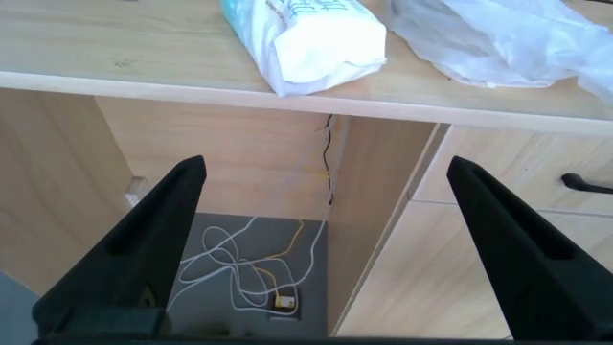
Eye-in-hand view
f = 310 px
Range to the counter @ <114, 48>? roughly 32.5cm
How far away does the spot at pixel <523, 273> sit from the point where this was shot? roughly 8.8cm
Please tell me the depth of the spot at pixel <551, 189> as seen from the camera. roughly 36.8cm
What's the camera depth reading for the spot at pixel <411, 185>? roughly 39.0cm
